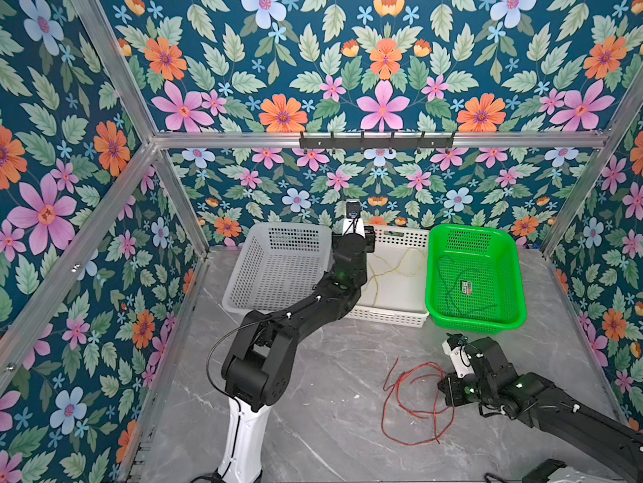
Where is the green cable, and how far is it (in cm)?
(449, 293), 109.4 cm
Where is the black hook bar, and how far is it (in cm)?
(332, 142), 93.4 cm
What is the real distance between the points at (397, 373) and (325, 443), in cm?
24.7
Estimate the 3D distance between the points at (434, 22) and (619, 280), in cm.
77.9
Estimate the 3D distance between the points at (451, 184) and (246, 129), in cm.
59.1
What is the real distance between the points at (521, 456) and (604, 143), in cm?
81.0
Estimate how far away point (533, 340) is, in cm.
100.3
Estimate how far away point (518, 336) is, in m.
1.01
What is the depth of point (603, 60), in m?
0.82
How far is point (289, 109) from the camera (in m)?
0.89
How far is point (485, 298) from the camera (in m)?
1.09
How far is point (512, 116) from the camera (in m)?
0.92
